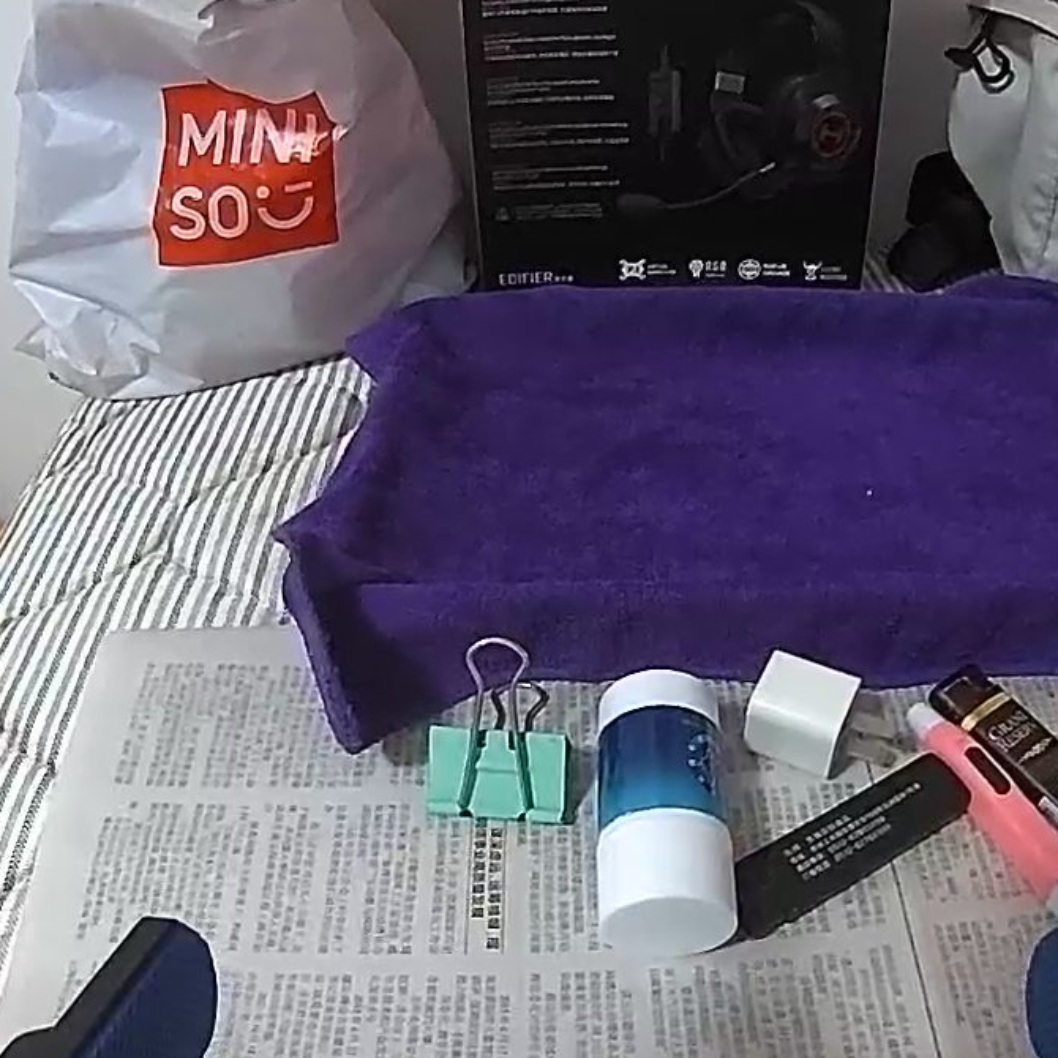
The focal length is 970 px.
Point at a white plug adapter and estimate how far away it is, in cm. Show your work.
Pixel: (802, 711)
Edge pixels: (808, 772), (844, 673)
Span in pixels = √((844 − 808)² + (772 − 673)²) = 105 px
Real span ≈ 3.2 cm
Distance = focal length × real span / span in pixels = 970 × 3.2 / 105 = 29.6 cm
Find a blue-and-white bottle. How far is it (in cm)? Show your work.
Pixel: (665, 810)
Edge pixels: (659, 669), (668, 957)
Span in pixels = √((668 − 659)² + (957 − 669)²) = 288 px
Real span ≈ 8.0 cm
Distance = focal length × real span / span in pixels = 970 × 8.0 / 288 = 26.9 cm
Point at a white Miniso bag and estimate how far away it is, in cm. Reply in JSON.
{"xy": [199, 139], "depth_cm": 35.7}
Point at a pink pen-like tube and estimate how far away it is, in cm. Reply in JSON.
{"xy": [1005, 802], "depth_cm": 26.7}
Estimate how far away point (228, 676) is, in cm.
32.1
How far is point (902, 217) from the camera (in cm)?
56.0
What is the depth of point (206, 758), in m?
0.30
